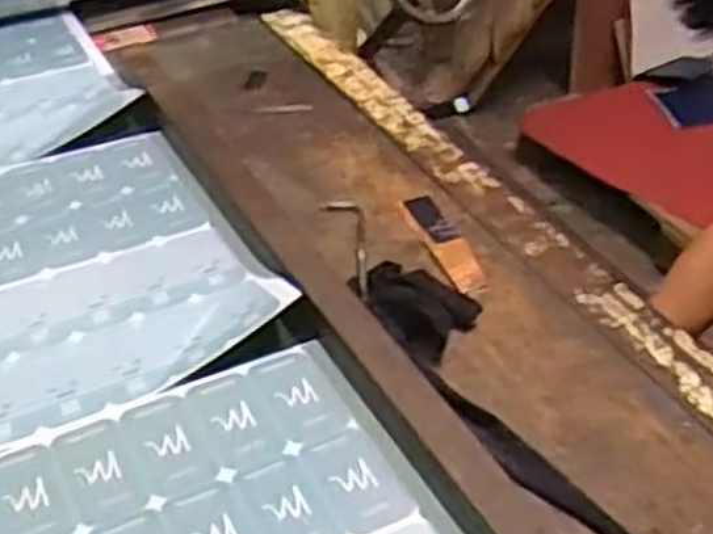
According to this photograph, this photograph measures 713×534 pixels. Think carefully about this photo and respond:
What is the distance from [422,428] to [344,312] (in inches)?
5.54

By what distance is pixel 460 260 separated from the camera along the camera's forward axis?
0.958 m

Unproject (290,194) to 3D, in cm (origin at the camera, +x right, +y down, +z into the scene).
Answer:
(-6.7, -7.4, 102.7)

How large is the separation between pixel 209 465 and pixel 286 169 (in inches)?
15.84

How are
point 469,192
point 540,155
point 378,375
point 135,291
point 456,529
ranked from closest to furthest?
point 456,529 < point 378,375 < point 135,291 < point 469,192 < point 540,155

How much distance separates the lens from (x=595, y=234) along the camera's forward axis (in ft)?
8.076

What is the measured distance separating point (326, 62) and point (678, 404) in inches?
26.17

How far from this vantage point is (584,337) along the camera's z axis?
35.31 inches

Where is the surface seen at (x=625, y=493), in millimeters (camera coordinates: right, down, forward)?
(196, 165, 758)

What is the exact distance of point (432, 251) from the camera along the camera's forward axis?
97.5cm

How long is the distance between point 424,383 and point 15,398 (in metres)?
0.331

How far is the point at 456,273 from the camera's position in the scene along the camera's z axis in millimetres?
947

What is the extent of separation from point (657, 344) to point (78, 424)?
0.486 m

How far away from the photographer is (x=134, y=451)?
2.523ft

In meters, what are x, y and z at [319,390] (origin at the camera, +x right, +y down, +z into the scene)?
(-0.030, 0.100, 0.824)

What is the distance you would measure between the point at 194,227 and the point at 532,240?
331mm

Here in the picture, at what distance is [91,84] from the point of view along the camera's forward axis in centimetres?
121.5

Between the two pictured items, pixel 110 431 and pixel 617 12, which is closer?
pixel 110 431

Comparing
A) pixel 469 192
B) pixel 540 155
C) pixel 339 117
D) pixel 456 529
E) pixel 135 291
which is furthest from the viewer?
pixel 540 155

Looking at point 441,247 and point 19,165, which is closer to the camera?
point 441,247

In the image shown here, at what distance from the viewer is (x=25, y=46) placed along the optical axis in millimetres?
1295

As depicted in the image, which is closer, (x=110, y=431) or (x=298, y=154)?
(x=110, y=431)

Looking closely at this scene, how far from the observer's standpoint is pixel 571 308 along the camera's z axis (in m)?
0.928
